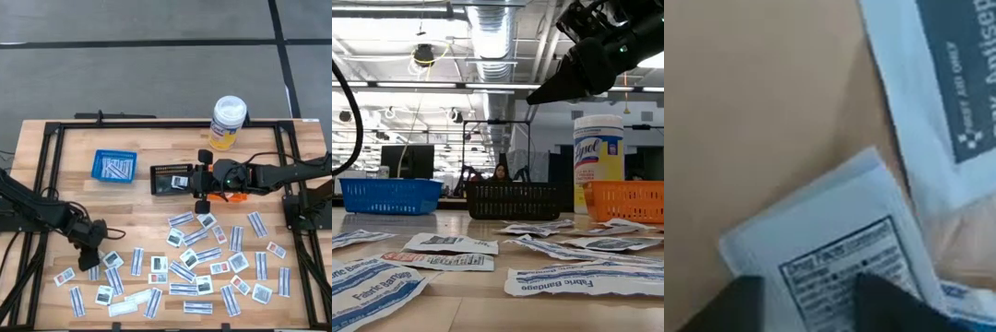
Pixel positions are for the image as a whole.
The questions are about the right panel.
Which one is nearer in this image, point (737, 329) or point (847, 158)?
point (737, 329)

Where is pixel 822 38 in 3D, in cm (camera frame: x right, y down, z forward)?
(-0.2, -2.1, 10.3)

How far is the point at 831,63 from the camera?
0.105 metres

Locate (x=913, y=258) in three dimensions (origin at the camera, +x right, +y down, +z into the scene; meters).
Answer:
(0.015, 0.017, 0.116)

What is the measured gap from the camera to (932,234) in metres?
0.120

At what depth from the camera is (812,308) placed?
0.109m

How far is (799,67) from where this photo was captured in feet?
0.336

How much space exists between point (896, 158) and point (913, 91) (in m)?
0.012

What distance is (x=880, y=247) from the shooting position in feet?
0.370

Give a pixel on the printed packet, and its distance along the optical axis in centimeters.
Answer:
(830, 287), 11.0 centimeters

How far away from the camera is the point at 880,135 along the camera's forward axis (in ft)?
0.366

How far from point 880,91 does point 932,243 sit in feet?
0.103

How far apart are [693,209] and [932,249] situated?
0.158 feet

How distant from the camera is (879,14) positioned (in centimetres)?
10.7

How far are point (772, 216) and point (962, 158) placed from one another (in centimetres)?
3.8

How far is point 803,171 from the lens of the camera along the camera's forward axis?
106 mm
